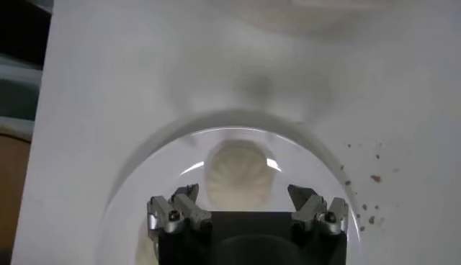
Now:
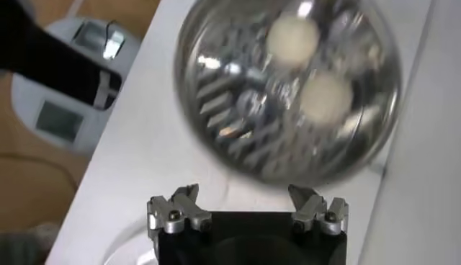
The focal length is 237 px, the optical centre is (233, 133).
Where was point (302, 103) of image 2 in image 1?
out of view
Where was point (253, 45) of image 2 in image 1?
out of view
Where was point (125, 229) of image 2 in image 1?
[126, 165]
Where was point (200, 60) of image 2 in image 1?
out of view
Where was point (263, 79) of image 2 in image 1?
out of view
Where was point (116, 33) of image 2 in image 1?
out of view
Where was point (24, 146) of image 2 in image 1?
out of view
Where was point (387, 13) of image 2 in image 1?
out of view
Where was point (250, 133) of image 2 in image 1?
out of view
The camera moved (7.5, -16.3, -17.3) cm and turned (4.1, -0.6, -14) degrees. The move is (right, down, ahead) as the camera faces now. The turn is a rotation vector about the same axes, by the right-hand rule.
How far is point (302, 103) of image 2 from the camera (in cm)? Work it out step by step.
Same point in image 1: out of view, so can't triangulate
Estimated depth ~ 34.1 cm
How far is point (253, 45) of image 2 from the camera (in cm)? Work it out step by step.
Same point in image 1: out of view, so can't triangulate
Estimated depth ~ 36.9 cm
